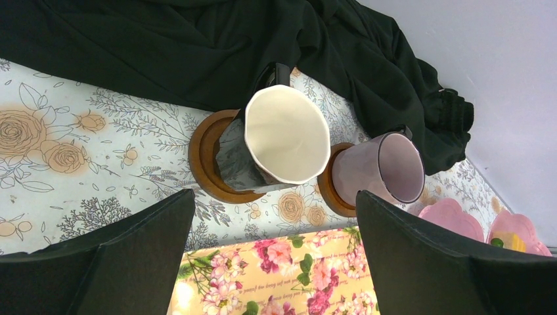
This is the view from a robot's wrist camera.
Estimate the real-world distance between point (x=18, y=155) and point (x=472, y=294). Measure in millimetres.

Best guess: 308 mm.

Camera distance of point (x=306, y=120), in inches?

Estimated at 10.2 in.

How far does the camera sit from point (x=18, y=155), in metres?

Looks like 0.229 m.

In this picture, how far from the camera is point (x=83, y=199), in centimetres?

24.5 cm from the camera.

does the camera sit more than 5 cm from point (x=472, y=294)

yes

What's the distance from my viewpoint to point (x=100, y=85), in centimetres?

I'd say 26.6 cm.

